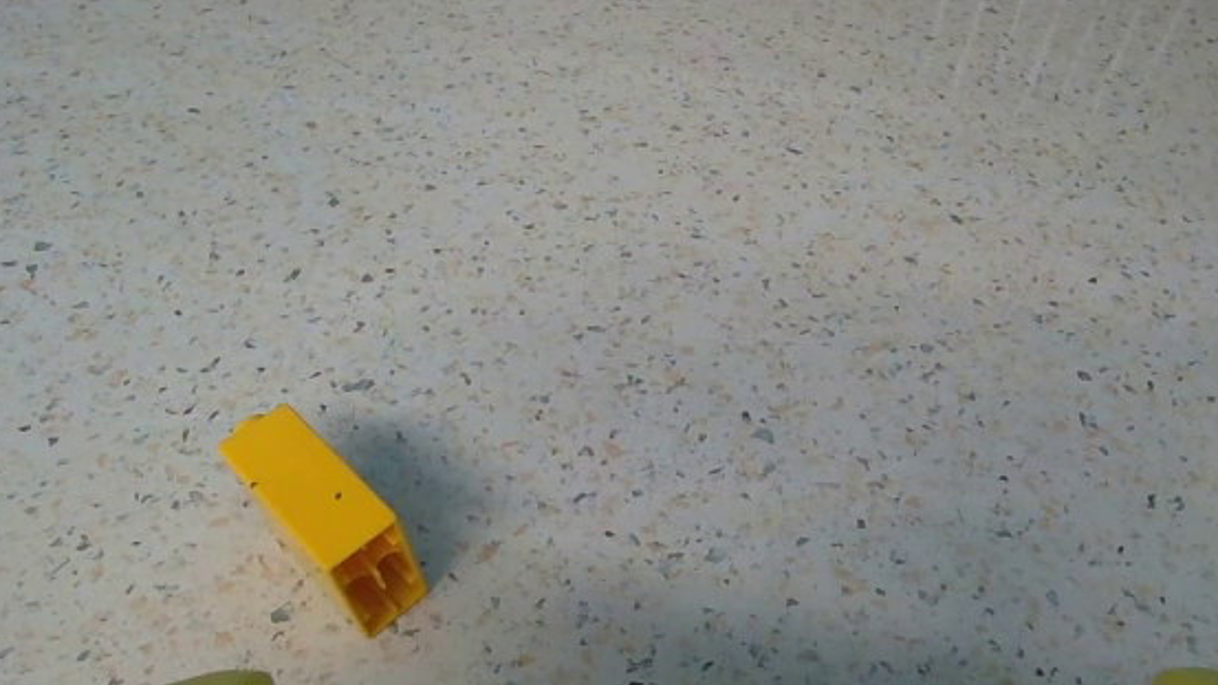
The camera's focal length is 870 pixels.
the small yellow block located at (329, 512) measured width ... 0.015 meters
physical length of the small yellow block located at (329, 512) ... 0.049 meters
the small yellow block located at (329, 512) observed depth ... 0.157 meters
